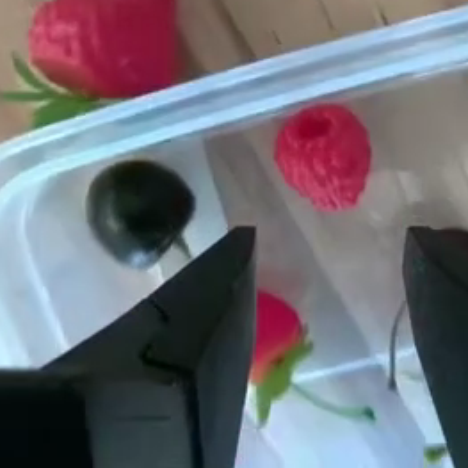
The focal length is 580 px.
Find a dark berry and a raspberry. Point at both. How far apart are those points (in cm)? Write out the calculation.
Dark berry: at (139, 209), depth ≈ 12.8 cm
Raspberry: at (322, 159), depth ≈ 12.8 cm
Gap in the image plane ≈ 4.2 cm
Depth gap = 12.8 - 12.8 = 0.0 cm
Total distance = √(gap in the image plane² + depth gap²) = √(4.2² + 0.0²) = 4.2 cm
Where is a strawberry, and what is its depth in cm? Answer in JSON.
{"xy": [274, 335], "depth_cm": 15.0}
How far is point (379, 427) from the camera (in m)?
0.18
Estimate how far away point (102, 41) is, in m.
0.12
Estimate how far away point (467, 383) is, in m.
0.08
